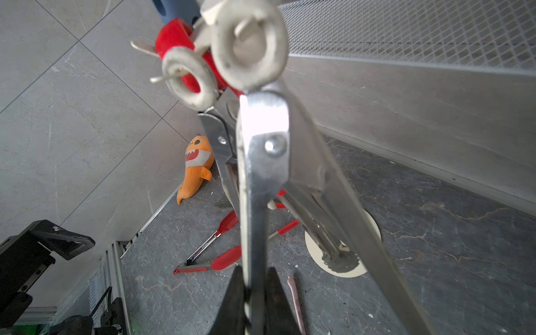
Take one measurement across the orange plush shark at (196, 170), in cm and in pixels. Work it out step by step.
Real span ~ 8.4 cm
Edge pixels: (185, 168), (211, 174)
Span in pixels = sqrt((211 - 185)**2 + (174 - 168)**2) = 27 px
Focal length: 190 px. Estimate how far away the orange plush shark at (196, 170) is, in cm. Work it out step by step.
Distance from the camera = focal length * real span / span in pixels = 190 * 8.4 / 27 = 59.1 cm
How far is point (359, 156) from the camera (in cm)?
44.2
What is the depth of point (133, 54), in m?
0.524
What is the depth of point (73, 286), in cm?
67.9
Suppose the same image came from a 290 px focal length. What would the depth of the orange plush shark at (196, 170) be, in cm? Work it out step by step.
Distance from the camera = focal length * real span / span in pixels = 290 * 8.4 / 27 = 90.2 cm
